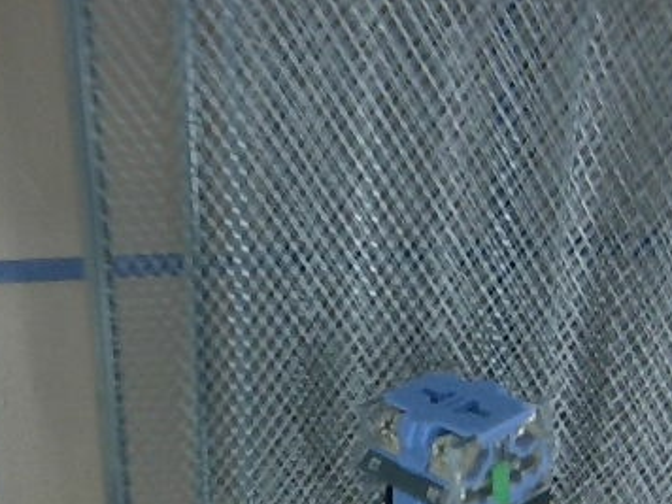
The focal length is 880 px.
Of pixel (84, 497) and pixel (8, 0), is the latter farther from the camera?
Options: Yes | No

No

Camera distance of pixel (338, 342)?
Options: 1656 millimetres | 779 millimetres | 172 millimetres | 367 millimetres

367 millimetres

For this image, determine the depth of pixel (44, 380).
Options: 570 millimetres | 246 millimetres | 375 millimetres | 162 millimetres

375 millimetres

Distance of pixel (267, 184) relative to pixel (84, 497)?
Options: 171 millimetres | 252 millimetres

171 millimetres

